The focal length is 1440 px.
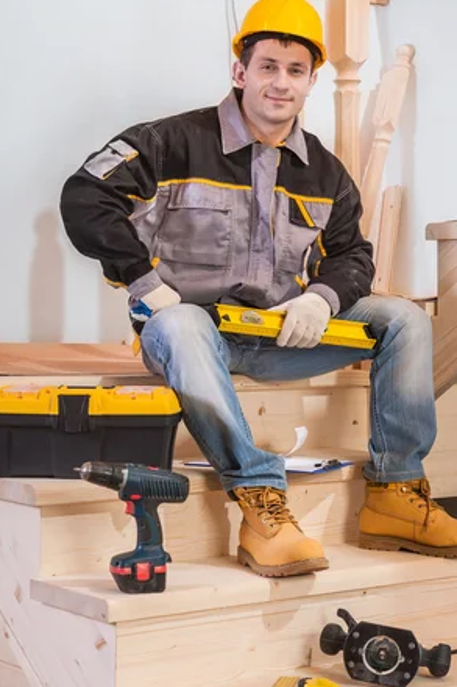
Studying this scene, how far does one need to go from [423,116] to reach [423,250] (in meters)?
0.38

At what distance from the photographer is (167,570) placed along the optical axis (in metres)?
2.56

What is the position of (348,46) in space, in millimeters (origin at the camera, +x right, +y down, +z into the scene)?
(271, -670, 3269)

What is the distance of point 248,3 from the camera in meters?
3.91

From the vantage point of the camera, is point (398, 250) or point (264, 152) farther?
point (398, 250)

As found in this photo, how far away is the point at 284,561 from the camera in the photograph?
2.53 metres

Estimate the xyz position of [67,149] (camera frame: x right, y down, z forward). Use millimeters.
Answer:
(-403, -487, 3636)

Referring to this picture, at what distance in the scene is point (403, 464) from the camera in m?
2.83

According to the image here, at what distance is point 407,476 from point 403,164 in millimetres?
1580

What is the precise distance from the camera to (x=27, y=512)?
8.30 ft

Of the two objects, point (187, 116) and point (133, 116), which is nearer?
point (187, 116)

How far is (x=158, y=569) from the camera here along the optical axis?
2.38 metres

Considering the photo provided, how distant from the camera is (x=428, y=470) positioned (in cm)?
358

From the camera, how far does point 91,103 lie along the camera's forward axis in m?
3.67

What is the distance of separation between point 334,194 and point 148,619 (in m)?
1.10

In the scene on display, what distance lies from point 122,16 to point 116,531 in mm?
1613

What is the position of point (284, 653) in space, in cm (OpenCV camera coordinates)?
(10, 55, 255)

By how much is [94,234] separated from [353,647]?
895 mm

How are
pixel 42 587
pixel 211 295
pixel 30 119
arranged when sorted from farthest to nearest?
pixel 30 119 > pixel 211 295 > pixel 42 587

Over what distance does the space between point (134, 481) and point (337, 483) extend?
640mm

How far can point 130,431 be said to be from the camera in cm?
260

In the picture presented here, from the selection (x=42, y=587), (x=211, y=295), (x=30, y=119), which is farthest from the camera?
(x=30, y=119)

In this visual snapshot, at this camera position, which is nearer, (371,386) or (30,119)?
(371,386)
